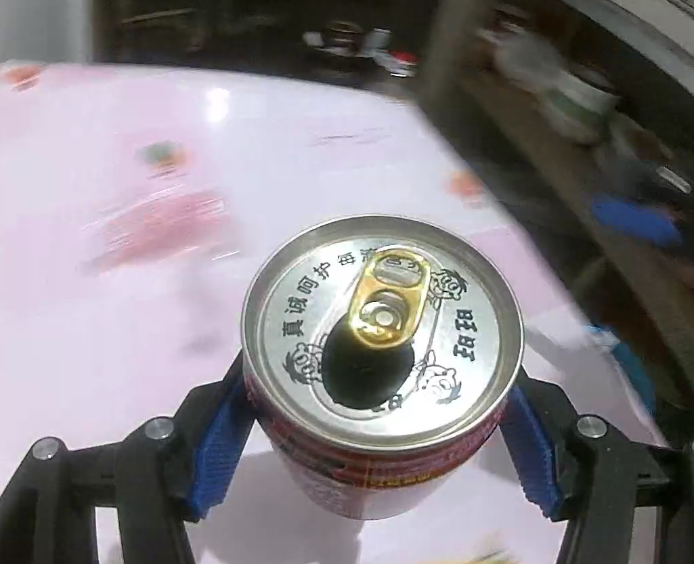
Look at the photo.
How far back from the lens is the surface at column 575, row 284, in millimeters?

The camera is 798 millimeters from the surface at column 575, row 284.

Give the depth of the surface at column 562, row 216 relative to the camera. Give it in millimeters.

1143 millimeters or so.

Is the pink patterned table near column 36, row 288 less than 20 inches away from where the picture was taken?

Yes.

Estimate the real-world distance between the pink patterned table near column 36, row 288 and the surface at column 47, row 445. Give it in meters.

Looks like 0.239 meters.

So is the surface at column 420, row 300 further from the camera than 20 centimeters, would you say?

No.

